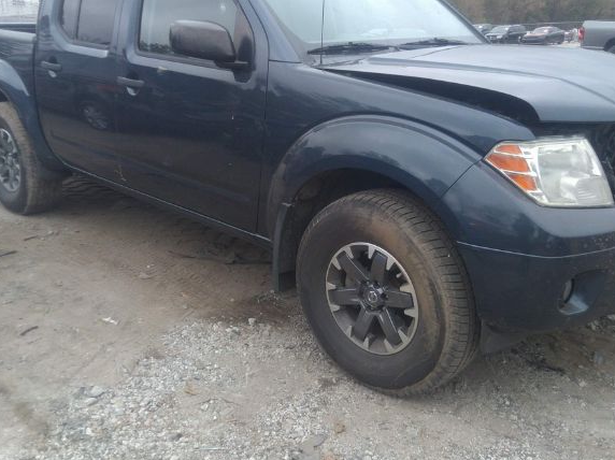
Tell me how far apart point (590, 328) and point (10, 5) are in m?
38.3

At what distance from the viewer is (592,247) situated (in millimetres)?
2458

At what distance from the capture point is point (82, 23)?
14.4 feet

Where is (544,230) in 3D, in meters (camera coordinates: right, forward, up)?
(0.83, 2.41, 0.00)

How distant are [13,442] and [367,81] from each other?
208 cm

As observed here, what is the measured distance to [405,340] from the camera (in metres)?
2.85

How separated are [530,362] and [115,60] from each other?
2.82 meters

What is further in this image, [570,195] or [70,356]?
[70,356]

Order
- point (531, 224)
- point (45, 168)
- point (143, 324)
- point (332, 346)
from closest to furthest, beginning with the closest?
point (531, 224), point (332, 346), point (143, 324), point (45, 168)

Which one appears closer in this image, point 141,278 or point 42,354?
point 42,354

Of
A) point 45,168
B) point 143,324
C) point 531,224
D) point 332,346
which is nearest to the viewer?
point 531,224

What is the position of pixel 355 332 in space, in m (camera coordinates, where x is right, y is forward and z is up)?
(0.21, 3.03, -0.45)

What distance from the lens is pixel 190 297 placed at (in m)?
4.12

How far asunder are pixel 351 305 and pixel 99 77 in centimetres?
219

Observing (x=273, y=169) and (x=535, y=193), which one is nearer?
(x=535, y=193)

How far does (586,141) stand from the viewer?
8.54 ft

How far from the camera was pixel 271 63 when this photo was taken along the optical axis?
10.5 ft

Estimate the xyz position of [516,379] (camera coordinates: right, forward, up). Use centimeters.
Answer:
(97, 321, -70)

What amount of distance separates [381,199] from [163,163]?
153cm

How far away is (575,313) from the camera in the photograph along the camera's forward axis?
8.46ft

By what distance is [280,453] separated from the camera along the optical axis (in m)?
2.72

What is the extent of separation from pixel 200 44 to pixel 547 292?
6.13 feet

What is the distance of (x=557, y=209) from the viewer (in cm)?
246
